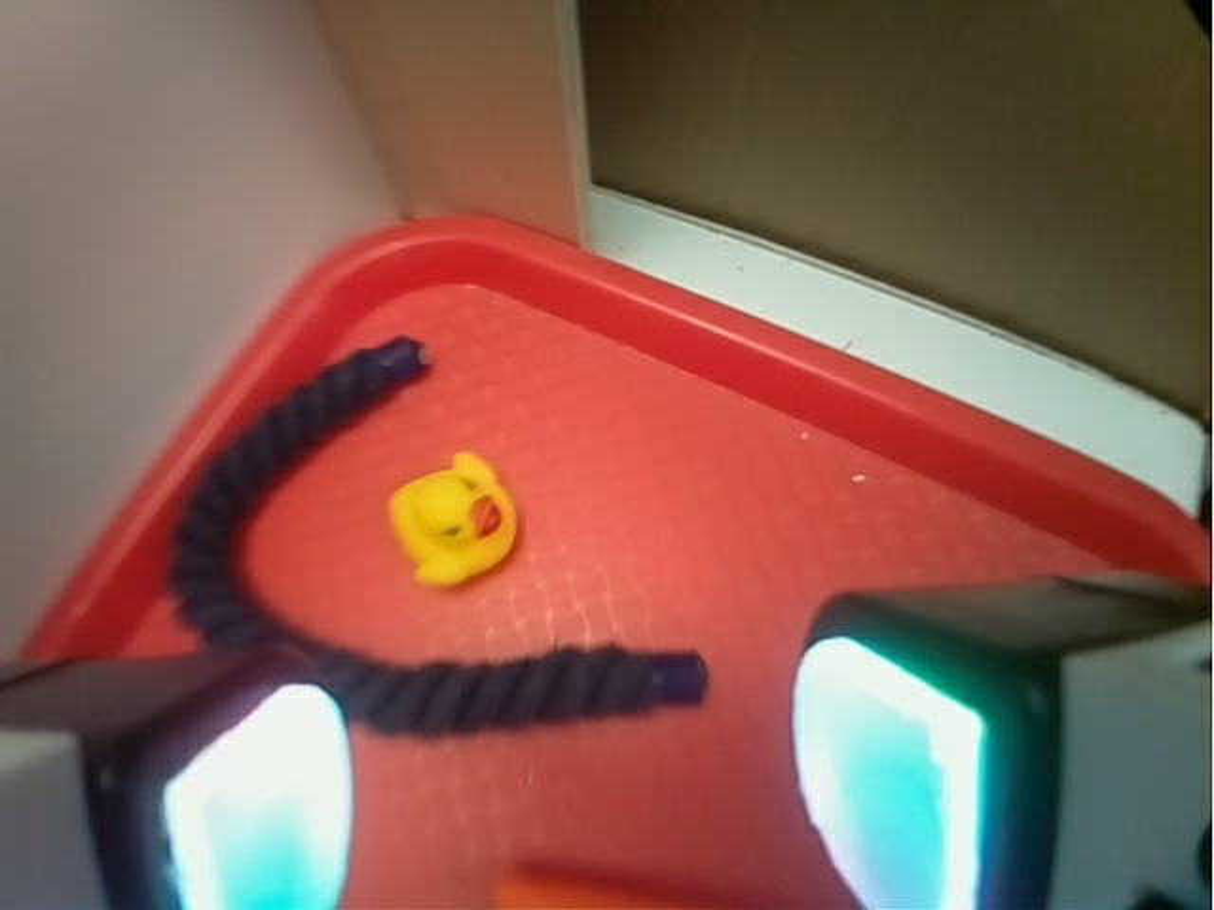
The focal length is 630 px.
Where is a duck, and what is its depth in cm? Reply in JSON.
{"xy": [452, 516], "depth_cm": 15.5}
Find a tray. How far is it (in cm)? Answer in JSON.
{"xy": [714, 473], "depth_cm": 17.9}
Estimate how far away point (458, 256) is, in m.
0.203
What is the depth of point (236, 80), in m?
0.157
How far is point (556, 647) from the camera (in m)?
0.165
